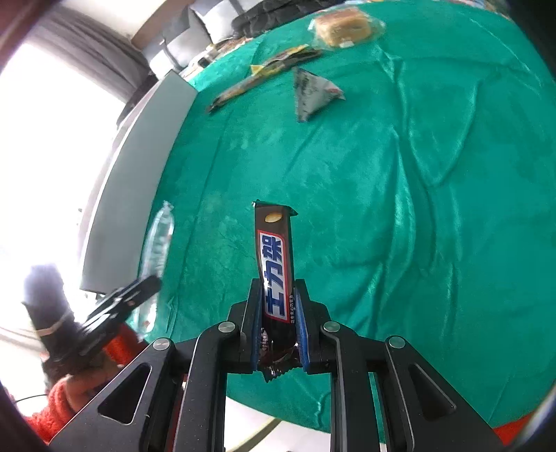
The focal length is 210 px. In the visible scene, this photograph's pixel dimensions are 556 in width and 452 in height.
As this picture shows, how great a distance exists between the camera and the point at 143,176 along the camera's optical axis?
32.7 cm

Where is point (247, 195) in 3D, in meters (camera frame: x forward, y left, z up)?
(0.202, 0.026, 0.035)

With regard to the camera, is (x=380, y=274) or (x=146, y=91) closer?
(x=380, y=274)

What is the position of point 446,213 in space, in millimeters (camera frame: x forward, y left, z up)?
(105, -110, 12)

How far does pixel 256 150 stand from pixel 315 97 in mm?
83

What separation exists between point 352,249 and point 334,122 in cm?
11.9

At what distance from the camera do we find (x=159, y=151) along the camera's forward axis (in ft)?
1.166

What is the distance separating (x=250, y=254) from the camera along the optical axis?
17.7cm

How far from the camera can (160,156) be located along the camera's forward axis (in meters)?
0.357

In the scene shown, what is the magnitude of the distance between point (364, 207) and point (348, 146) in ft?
0.185

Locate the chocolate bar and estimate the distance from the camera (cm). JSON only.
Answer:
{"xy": [274, 267], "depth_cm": 10.6}

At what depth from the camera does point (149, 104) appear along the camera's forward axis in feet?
1.078

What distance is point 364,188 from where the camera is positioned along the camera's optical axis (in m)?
0.142

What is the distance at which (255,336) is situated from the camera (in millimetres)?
78

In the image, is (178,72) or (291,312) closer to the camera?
(291,312)

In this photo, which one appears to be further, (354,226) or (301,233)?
(301,233)

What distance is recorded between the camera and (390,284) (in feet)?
0.375

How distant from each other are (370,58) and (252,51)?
317 mm
